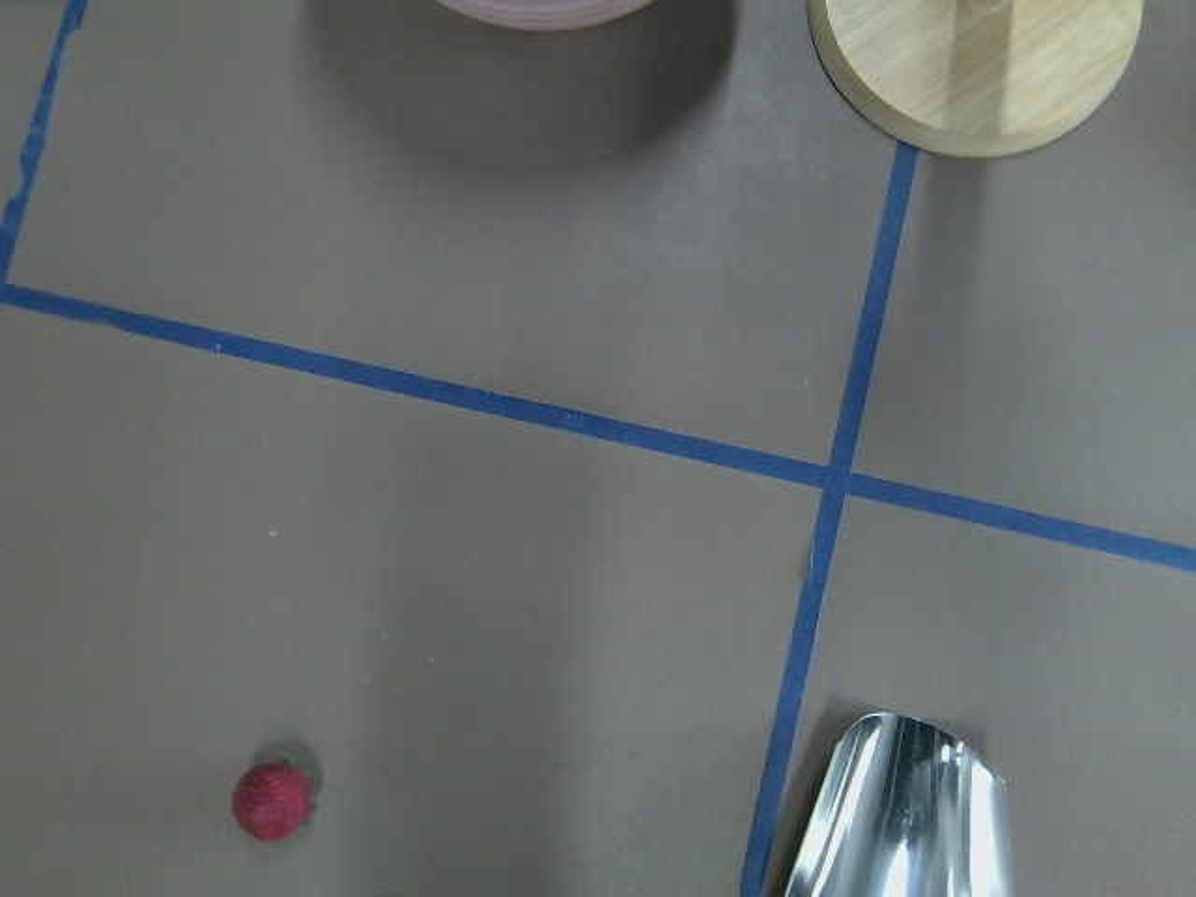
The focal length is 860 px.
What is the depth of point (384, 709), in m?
0.382
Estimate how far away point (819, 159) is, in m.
0.396
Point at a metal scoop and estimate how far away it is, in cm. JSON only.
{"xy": [907, 823], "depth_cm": 36.0}
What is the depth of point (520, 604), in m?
0.384
